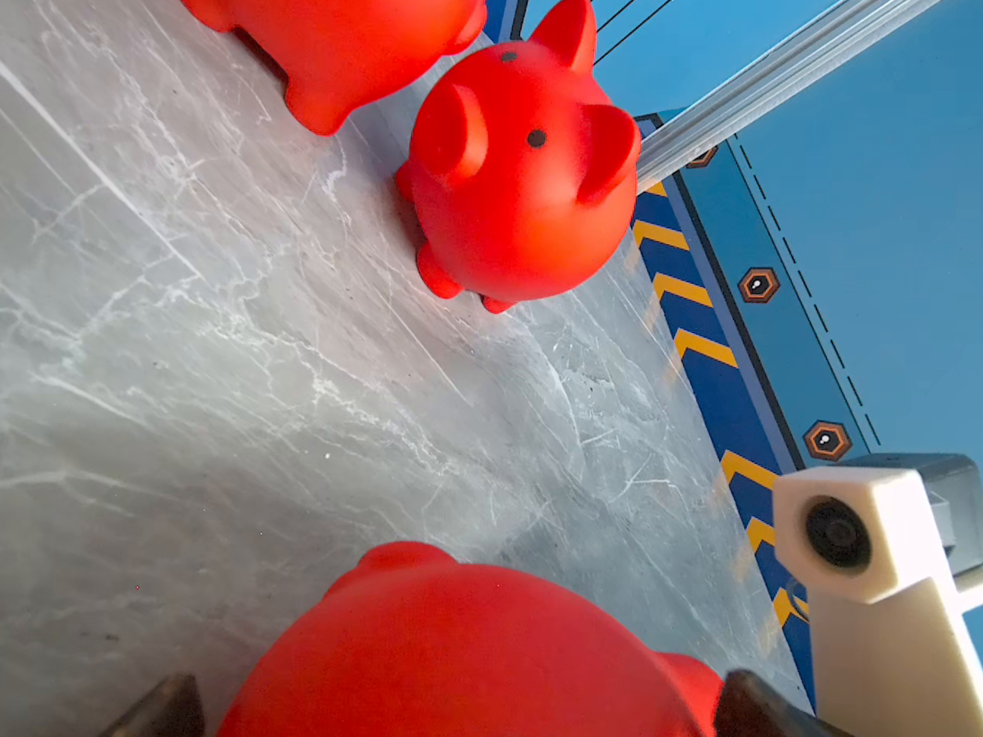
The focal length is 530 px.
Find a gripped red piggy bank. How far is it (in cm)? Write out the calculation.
Location: (518, 175)
Edge pixels: (413, 201), (631, 118)
Size in the image = sqrt((631 - 413)^2 + (201 - 118)^2) = 233 px
Physical size ≈ 9.3 cm
Distance = focal length * physical size / size in the image = 530 * 9.3 / 233 = 21.2 cm
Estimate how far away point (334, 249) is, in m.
0.213
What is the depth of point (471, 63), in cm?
21.7
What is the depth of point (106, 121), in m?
0.154
